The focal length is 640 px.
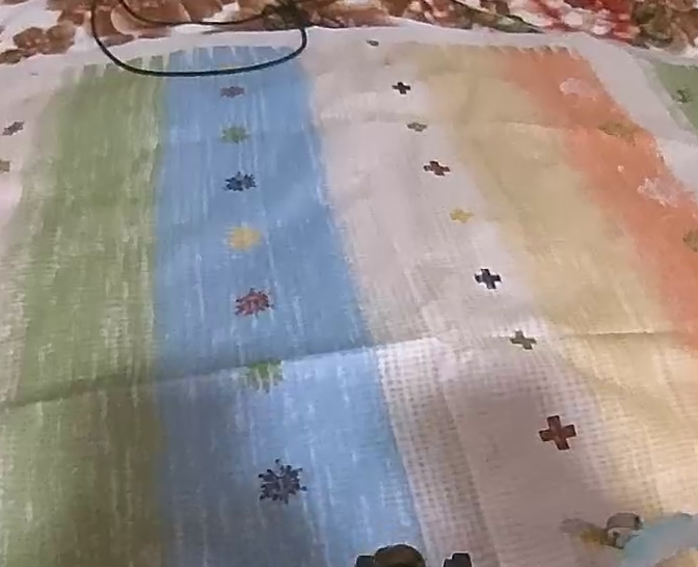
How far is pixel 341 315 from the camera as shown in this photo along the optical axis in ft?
1.187

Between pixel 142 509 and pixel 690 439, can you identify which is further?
pixel 690 439

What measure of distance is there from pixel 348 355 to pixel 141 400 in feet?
0.368

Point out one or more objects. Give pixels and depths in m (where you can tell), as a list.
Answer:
- striped cloth [233,320]: 0.357 m
- black cable [191,37]

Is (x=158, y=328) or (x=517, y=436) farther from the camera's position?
(x=158, y=328)

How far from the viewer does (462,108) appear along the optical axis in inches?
21.24

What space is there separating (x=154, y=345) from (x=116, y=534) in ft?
0.365

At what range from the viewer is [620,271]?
407 millimetres

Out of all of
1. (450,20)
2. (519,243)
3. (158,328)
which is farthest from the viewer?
(450,20)

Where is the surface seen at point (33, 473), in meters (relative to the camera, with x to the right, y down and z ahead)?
(-0.160, 0.086, 0.281)

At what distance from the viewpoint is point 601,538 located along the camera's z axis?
273 millimetres

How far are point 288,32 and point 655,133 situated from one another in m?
0.377

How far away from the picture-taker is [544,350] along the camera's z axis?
352 millimetres

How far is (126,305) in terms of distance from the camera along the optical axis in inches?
14.25

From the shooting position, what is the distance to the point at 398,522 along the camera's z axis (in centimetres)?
27.7

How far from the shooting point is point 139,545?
262 millimetres

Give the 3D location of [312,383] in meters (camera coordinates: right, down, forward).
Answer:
(-0.019, 0.051, 0.327)

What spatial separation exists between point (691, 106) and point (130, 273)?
589mm
